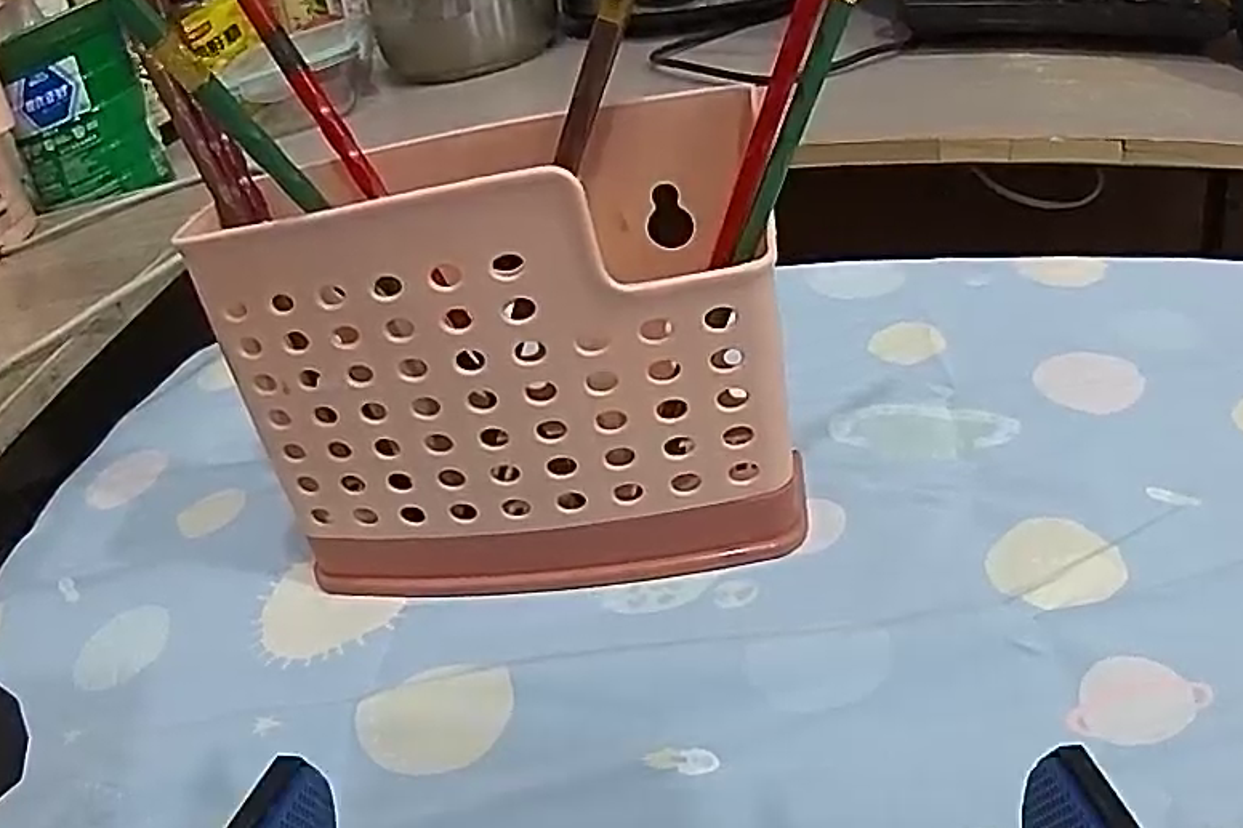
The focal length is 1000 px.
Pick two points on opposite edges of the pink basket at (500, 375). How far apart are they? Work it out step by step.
True span: about 15.8 cm
Opposite edges: (456, 133), (526, 587)
Apparent span = sqrt((526 - 456)^2 + (587 - 133)^2) = 459 px
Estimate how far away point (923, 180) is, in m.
0.597
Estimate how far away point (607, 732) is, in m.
0.286
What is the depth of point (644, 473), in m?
0.318
